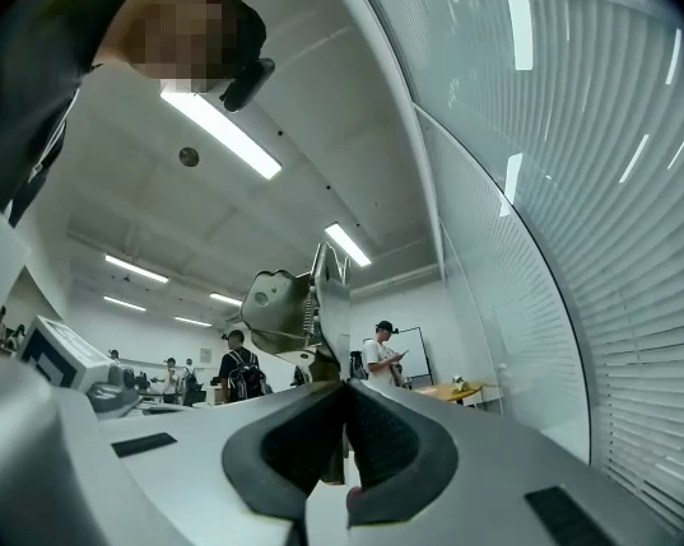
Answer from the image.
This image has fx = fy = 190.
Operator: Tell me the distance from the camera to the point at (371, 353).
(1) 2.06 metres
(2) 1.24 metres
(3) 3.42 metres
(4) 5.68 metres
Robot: (1)
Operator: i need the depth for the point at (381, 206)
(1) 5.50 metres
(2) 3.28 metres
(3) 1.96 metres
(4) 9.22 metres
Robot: (2)
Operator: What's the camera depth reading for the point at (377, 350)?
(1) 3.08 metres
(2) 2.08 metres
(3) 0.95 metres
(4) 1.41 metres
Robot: (2)
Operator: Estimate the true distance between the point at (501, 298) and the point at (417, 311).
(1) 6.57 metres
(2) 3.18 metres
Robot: (2)
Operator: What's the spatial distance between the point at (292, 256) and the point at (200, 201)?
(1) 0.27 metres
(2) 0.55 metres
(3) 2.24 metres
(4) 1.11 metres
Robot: (3)
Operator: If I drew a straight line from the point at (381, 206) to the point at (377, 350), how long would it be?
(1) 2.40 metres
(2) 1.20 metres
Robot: (1)
